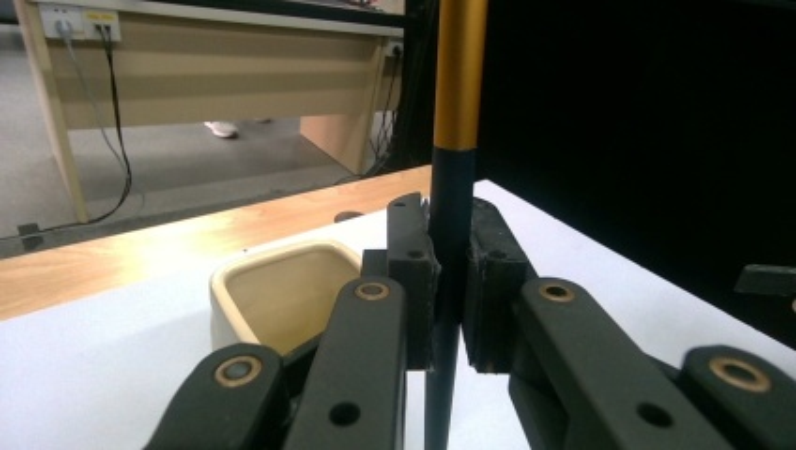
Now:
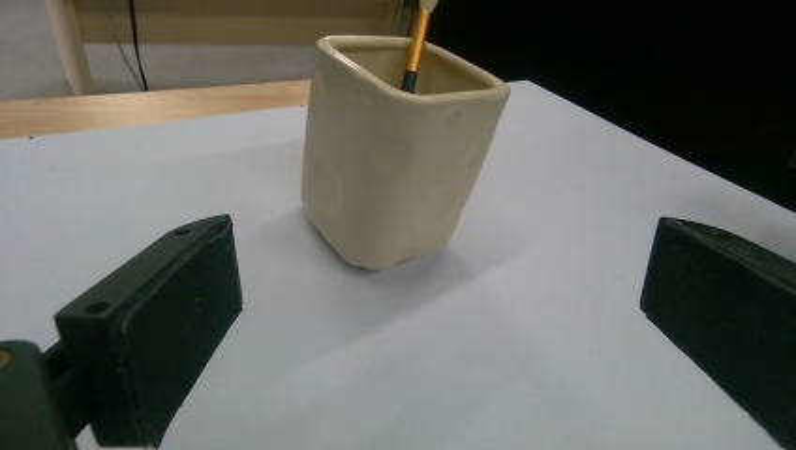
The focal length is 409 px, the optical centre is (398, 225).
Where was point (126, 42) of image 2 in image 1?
[109, 126]
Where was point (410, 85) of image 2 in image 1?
hidden
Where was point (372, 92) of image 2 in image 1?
hidden
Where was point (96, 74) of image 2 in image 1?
[80, 153]
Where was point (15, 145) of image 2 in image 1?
out of view
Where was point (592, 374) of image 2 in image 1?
out of view
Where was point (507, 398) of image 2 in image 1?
out of view
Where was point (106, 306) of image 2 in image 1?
on the gripper
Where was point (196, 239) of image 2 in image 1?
on the gripper
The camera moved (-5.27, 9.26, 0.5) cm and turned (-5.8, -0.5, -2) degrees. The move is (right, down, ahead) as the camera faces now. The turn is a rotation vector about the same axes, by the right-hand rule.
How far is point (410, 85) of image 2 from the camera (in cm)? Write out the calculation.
In image 1: hidden, so can't triangulate
Depth by eye ≈ 23.6 cm
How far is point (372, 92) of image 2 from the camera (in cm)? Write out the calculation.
In image 1: hidden, so can't triangulate
Depth by eye ≈ 17.3 cm
